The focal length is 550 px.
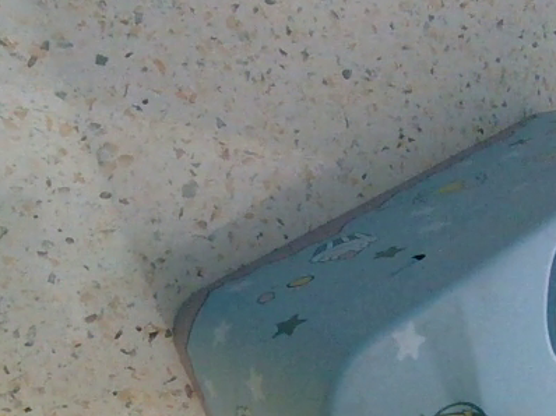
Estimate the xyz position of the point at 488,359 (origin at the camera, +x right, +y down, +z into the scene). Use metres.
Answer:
(0.035, 0.025, 0.091)

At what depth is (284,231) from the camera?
159 millimetres

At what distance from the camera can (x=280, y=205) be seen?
0.158m

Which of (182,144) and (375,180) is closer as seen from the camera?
(182,144)

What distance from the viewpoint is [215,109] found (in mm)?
149

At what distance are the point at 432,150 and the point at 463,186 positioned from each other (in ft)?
0.142

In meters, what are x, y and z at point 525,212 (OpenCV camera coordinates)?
(0.047, 0.001, 0.107)

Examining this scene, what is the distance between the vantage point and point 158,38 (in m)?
0.142

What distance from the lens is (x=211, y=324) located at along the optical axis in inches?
4.91

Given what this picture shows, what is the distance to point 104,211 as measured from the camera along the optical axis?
0.437 ft

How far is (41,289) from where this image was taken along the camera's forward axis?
125 mm

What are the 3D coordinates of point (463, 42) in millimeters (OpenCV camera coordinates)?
(63, -57, 195)

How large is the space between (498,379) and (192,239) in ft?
0.271

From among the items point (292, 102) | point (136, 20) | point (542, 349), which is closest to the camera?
point (542, 349)

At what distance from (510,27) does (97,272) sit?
17.0cm

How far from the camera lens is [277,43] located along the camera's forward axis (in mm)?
159

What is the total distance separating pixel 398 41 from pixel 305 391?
0.434 feet

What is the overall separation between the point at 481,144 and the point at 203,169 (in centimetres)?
10.2

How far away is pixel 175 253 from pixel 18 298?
0.040m

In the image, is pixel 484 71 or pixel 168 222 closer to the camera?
pixel 168 222

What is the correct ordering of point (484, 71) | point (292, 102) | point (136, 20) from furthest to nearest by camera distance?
point (484, 71) > point (292, 102) > point (136, 20)

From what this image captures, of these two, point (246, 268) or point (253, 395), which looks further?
point (246, 268)

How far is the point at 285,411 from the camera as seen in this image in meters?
0.089
